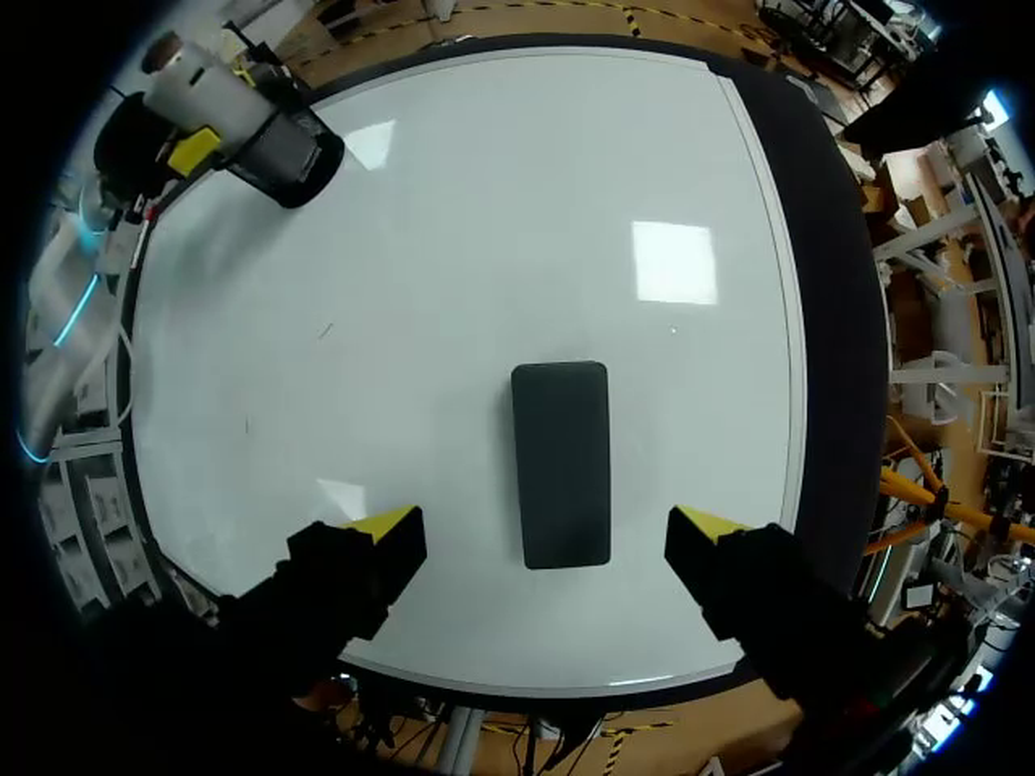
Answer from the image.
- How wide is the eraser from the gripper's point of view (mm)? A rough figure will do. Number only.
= 47
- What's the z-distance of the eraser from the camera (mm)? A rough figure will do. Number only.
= 166
